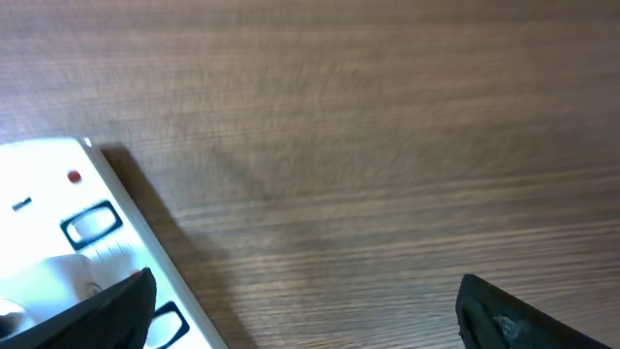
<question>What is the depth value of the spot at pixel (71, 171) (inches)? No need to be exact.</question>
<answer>5 inches</answer>
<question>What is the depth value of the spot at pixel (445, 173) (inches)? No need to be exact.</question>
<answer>7 inches</answer>
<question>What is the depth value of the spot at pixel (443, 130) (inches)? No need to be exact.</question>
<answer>7 inches</answer>
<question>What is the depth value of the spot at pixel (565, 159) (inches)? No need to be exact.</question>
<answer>7 inches</answer>
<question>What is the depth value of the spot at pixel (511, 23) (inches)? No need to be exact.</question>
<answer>7 inches</answer>
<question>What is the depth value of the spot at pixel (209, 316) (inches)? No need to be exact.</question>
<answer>6 inches</answer>
